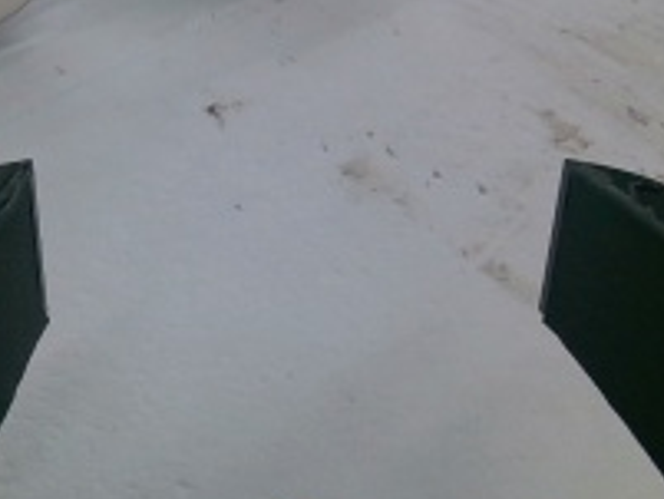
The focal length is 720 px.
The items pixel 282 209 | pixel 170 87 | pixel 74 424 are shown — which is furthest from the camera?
pixel 170 87

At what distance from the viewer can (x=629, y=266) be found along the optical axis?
9.6cm

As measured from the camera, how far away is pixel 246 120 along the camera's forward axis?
0.767 feet

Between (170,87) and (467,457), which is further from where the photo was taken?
(170,87)

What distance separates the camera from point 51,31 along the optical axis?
25.3cm

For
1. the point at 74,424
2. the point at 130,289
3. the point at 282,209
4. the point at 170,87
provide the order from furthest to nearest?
the point at 170,87, the point at 282,209, the point at 130,289, the point at 74,424

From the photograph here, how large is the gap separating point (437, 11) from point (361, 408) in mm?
182

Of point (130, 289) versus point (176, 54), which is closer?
point (130, 289)

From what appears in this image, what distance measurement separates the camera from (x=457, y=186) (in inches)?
8.93

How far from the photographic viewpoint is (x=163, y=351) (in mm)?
175

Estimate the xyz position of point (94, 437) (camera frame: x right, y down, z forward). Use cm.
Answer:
(-5.3, 4.2, 15.8)

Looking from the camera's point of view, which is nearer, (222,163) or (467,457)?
(467,457)

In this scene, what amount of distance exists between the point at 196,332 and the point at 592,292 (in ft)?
0.341

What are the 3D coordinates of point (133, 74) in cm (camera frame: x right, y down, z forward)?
(-7.0, -6.2, 24.2)

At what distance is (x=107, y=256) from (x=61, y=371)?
0.036m

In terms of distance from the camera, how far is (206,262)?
0.637ft

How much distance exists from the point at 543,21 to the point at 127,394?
22.5 cm

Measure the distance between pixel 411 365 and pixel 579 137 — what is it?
0.372ft

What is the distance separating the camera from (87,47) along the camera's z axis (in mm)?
248

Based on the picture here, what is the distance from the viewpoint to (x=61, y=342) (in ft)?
0.563

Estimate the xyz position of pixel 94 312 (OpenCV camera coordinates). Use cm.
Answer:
(-6.1, 1.6, 17.8)

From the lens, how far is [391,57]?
0.267m

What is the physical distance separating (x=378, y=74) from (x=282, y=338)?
119 millimetres
